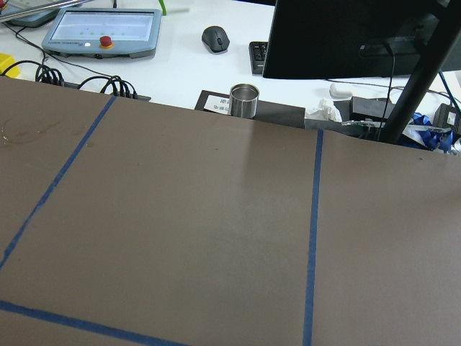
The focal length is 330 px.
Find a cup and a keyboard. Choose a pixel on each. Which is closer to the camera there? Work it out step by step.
Cup: pixel (243, 95), depth ≈ 65.2 cm
Keyboard: pixel (258, 48), depth ≈ 93.6 cm
Compare the depths: 65.2 < 93.6
Answer: cup
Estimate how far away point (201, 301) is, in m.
0.41
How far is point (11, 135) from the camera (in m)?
0.57
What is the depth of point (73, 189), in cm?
50.6
